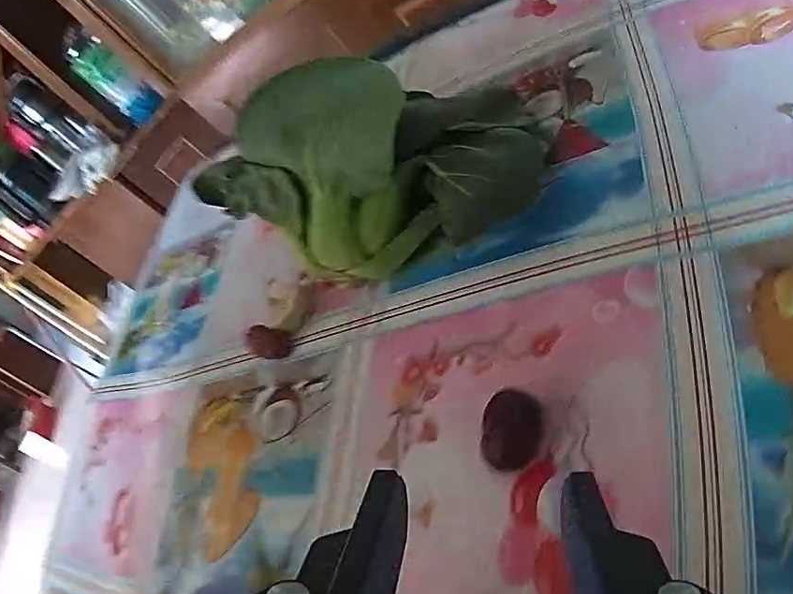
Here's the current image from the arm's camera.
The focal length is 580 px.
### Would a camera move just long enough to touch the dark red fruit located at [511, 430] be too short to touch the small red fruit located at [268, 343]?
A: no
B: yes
B

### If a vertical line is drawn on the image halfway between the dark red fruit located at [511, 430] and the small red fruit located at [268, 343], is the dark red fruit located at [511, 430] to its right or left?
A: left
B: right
B

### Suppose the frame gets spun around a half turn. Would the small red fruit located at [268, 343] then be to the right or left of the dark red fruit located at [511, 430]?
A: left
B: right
B

